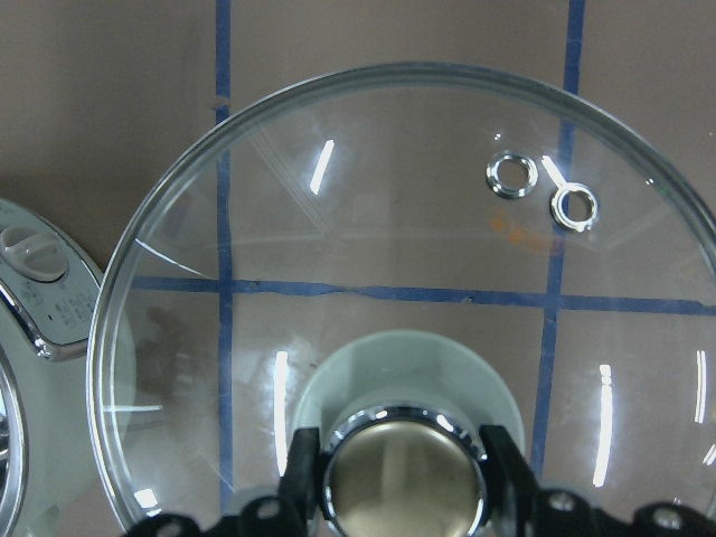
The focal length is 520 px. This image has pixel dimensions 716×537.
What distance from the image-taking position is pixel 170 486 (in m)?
0.37

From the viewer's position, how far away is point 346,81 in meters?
0.19

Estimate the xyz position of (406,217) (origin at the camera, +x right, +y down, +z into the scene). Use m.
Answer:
(0.033, -0.036, 0.366)

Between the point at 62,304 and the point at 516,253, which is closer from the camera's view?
the point at 62,304

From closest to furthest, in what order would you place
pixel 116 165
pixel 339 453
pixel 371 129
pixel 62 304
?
pixel 339 453 → pixel 62 304 → pixel 371 129 → pixel 116 165

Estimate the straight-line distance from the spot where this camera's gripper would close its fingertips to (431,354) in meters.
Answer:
0.03

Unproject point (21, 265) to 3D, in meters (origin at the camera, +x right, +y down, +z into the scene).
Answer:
(-0.184, -0.002, 0.282)

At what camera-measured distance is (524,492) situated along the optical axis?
11.7 cm

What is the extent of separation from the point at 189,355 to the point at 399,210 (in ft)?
0.60

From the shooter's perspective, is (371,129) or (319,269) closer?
(371,129)

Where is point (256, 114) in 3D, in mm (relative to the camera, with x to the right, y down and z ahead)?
(-39, -58, 197)

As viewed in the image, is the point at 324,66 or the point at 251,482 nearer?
the point at 324,66

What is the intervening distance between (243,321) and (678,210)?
0.28m

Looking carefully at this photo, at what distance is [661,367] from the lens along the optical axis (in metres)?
0.36

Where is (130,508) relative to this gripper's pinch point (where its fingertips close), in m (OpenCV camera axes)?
(-0.103, 0.038, 0.046)

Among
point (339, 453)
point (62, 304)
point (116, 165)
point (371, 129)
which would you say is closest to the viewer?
point (339, 453)

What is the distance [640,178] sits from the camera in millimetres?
198

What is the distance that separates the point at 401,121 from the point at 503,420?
0.757ft

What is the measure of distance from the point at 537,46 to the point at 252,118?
233 mm

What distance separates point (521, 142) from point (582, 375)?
17.1cm

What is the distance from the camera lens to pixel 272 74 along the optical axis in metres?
0.36

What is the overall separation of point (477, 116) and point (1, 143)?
336mm

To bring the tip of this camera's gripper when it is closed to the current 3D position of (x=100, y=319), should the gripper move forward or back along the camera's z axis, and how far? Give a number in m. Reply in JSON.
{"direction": "forward", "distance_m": 0.043}

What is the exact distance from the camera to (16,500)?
0.867 feet

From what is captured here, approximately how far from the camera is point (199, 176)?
0.20m

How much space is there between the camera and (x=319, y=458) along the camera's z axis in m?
0.14

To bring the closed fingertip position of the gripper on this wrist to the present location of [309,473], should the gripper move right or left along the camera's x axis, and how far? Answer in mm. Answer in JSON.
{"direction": "left", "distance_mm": 24}
